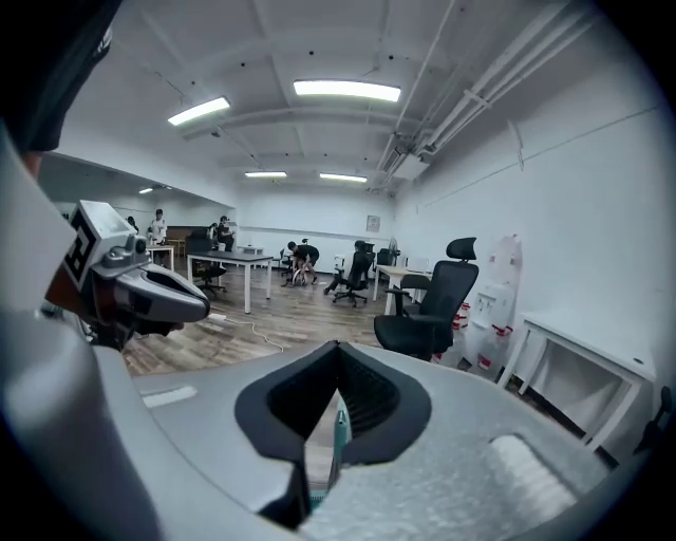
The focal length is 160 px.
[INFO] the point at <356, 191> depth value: 5.07 meters
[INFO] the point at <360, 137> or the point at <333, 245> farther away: the point at <333, 245>
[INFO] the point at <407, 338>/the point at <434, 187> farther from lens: the point at <434, 187>
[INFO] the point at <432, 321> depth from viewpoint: 0.82 meters
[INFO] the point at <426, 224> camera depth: 3.01 meters
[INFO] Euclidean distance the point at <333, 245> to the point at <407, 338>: 4.58 meters
